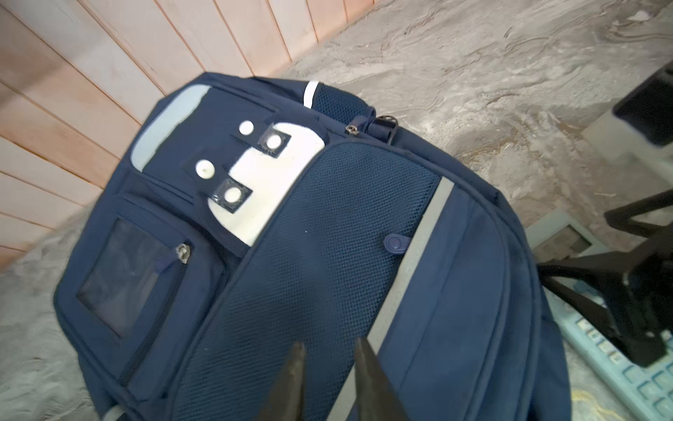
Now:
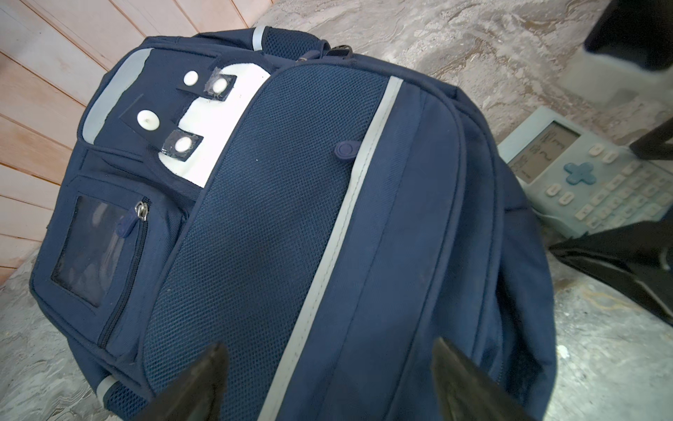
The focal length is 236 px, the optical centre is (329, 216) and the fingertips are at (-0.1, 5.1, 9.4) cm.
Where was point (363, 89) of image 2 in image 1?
[415, 182]
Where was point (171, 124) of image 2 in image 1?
[222, 172]
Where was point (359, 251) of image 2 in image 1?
[399, 351]
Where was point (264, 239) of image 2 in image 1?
[305, 316]
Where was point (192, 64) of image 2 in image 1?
[249, 112]
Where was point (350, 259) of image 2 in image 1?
[390, 357]
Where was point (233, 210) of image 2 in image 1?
[278, 278]
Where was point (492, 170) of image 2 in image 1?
[531, 292]
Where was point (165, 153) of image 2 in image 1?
[215, 201]
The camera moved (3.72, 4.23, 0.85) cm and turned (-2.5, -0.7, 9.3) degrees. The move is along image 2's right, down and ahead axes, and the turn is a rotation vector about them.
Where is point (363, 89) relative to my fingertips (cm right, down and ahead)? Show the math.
In image 1: (415, 182)
Lens distortion: small, but non-square pixels can throw off triangulation
Depth by eye ≈ 16.8 cm
Right of the camera ≈ 2.4 cm
Down from the camera ≈ -8.5 cm
From the fingertips = (right, down, depth) - fingertips = (2.4, -8.5, 16.8) - (-0.1, 5.1, 9.4) = (2.5, -13.6, 7.4) cm
Would the fingertips close on that exact spot? no
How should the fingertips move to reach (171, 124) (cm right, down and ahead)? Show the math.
In image 1: (222, 172)
Lens distortion: small
With the camera's turn undone = (222, 172) rotated by (2.5, 0.7, -9.3) degrees = (218, 179)
Disparity in y = 179 - 124 = 55 px
Pixels from centre = 179 - 216 = -37 px
Depth = (focal length × move down - pixels from centre × move ahead) / disparity = (236 × 4.23 - (-37) × 0.85) / 55 = (998.28 - (-31.45)) / 55 = 1029.73 / 55 = 18.7 cm
Right of the camera ≈ -12.6 cm
Down from the camera ≈ -6.8 cm
From the fingertips = (right, down, depth) - fingertips = (-12.6, -6.8, 18.7) - (-0.1, 5.1, 9.4) = (-12.5, -11.9, 9.3) cm
Would the fingertips close on that exact spot? no
